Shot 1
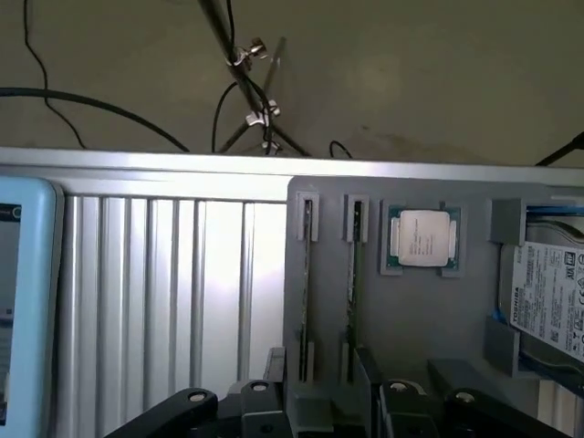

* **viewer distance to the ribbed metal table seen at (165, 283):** 29.4 centimeters
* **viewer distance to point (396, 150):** 114.1 centimeters
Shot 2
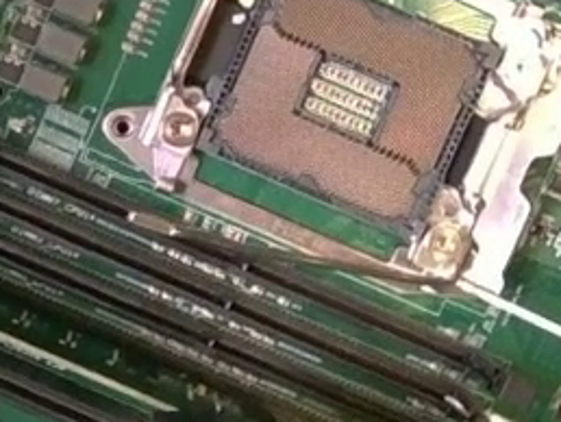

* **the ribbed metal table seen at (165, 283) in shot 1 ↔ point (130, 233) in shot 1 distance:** 5.0 centimeters
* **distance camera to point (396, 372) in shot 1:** 28.7 centimeters
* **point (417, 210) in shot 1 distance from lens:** 27.1 centimeters
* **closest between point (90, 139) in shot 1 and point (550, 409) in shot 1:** point (550, 409) in shot 1
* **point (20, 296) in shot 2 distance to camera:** 20.0 centimeters
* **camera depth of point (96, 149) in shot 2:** 20.7 centimeters
